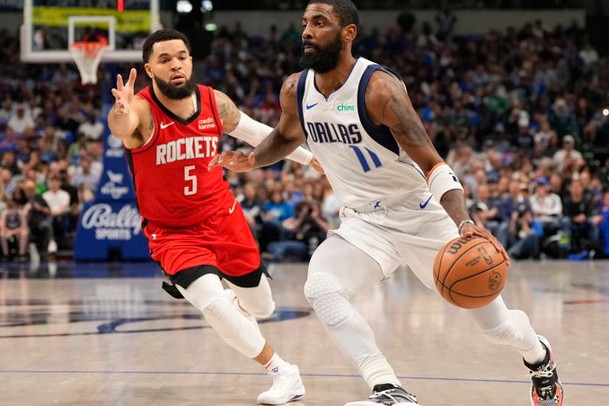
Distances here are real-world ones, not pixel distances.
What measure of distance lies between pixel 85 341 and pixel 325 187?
30.7ft

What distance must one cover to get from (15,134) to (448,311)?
48.2 feet

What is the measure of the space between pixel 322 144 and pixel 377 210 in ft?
1.37

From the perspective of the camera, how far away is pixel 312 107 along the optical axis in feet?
15.6

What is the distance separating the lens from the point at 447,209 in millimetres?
4334

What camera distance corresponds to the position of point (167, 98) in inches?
220

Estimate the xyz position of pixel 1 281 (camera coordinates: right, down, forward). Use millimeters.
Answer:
(-3773, 978, 12348)

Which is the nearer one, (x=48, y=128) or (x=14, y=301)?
(x=14, y=301)

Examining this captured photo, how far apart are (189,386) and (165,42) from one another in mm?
1951

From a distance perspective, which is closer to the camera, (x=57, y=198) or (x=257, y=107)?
(x=57, y=198)

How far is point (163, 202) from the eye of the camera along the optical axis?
5592 mm

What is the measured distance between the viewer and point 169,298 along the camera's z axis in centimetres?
1042

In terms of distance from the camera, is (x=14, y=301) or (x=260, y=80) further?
(x=260, y=80)

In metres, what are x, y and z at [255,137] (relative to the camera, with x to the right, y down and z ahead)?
(-0.30, -0.40, 6.03)

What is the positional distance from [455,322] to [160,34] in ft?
13.1

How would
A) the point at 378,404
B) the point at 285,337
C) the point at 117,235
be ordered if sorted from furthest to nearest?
1. the point at 117,235
2. the point at 285,337
3. the point at 378,404

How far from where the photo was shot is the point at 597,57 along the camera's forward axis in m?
26.5

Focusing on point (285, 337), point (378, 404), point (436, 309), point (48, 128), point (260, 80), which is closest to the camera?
point (378, 404)

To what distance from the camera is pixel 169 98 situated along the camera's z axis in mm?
5592

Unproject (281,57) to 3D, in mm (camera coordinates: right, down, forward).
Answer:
(-585, -3704, 25356)

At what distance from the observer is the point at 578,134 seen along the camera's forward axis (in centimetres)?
2129

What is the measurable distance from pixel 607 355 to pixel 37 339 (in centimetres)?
414

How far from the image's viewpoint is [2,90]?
23930 mm
